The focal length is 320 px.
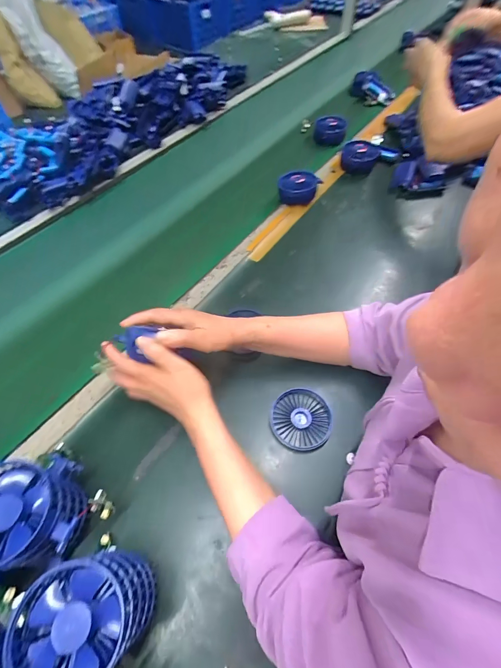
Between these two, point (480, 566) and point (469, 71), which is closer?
point (480, 566)

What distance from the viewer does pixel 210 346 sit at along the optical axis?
40.9cm

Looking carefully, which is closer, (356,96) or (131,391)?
(131,391)

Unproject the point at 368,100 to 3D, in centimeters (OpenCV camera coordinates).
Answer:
(36.3, -71.5, 97.6)

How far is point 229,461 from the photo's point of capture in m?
0.367

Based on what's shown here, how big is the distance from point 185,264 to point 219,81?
646mm

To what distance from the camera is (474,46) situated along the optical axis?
2.827ft

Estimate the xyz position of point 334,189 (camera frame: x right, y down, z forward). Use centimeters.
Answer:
(19.5, -33.6, 74.1)

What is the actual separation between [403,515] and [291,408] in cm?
26.2

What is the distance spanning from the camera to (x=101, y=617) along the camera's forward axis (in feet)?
0.877

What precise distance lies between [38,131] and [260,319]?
80.2 cm

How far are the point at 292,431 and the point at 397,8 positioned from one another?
207.1cm

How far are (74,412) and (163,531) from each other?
0.222 metres

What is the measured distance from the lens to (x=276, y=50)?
115.2 cm

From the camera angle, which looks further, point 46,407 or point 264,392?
point 46,407

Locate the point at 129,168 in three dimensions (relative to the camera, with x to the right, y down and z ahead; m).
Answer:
(-0.312, -0.425, 0.820)

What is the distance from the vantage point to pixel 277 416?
1.537ft

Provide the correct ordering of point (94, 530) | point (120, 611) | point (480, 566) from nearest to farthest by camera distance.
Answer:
point (480, 566) < point (120, 611) < point (94, 530)

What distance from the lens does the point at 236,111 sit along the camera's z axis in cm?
98.2

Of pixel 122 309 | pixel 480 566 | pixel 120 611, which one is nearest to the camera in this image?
pixel 480 566

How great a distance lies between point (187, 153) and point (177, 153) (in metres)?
0.036

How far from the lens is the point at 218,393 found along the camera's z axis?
0.494 metres

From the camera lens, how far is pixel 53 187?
2.420 feet
